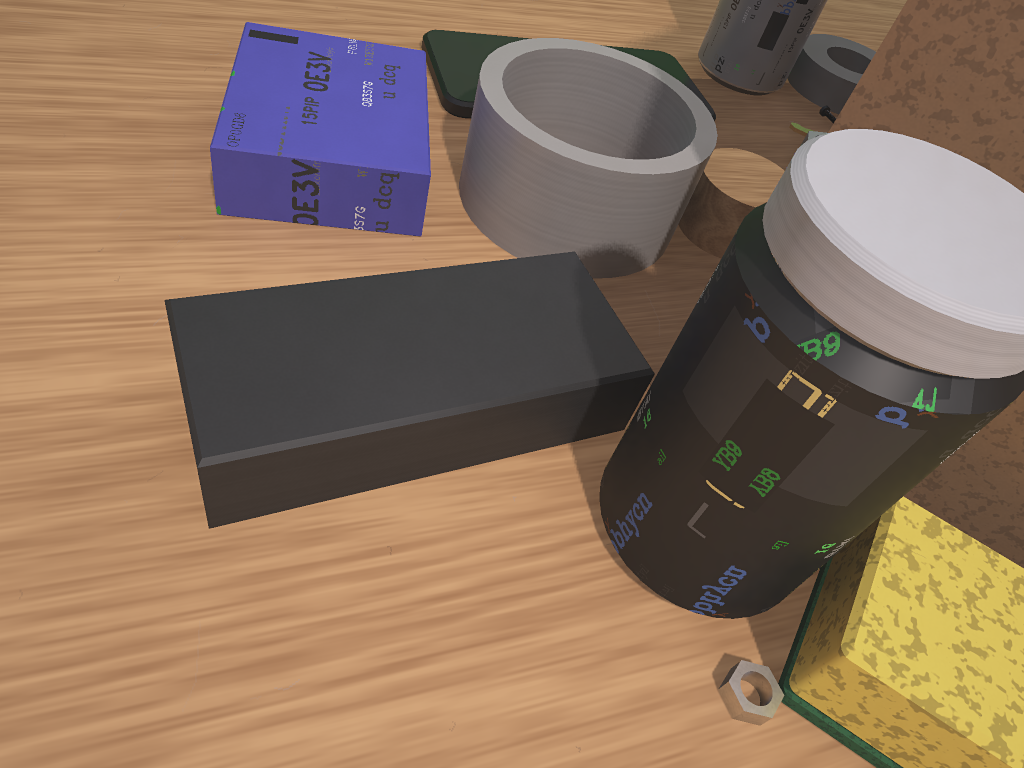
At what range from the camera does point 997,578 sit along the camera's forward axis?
0.190 metres

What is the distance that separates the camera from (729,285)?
148 mm

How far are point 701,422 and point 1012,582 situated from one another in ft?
0.334

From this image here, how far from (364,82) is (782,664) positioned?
24.9 centimetres

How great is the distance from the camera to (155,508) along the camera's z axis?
0.190 meters

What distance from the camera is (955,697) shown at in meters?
0.165

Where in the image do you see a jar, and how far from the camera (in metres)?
(822, 370), 0.132 metres

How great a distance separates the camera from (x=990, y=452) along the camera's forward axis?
0.212 metres

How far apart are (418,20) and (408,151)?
17.1 cm

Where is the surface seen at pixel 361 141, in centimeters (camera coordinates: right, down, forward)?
(-5.3, -8.6, 26.2)

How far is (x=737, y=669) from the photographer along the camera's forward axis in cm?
18.8

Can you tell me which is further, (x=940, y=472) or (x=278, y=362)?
(x=940, y=472)

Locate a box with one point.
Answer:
[323, 133]

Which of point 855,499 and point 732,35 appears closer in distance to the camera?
point 855,499

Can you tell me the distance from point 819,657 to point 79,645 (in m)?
0.171

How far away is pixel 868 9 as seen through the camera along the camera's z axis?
0.563 meters

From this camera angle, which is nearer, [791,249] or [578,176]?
[791,249]

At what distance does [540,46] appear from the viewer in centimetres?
29.7

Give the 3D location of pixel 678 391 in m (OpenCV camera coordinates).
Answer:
(0.038, 0.002, 0.167)
